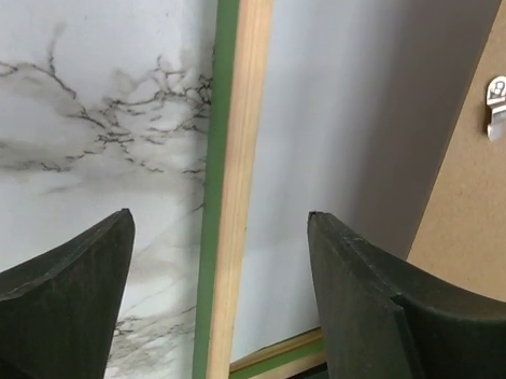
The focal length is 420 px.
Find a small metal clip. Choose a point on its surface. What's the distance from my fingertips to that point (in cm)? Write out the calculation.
Where the fingertips would meet: at (223, 223), depth: about 14.9 cm
Small metal clip: at (495, 95), depth: about 15.1 cm
Forward = object depth - fingertip depth = 15.1 - 14.9 = 0.2 cm
Right of the fingertips: about 9.8 cm
Down from the fingertips: about -4.6 cm
Distance = sqrt(forward^2 + right^2 + down^2) = sqrt(0.2^2 + 9.8^2 + (-4.6)^2) = 10.8 cm
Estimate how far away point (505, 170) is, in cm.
15.9
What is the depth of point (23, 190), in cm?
17.0
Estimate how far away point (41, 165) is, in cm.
16.9
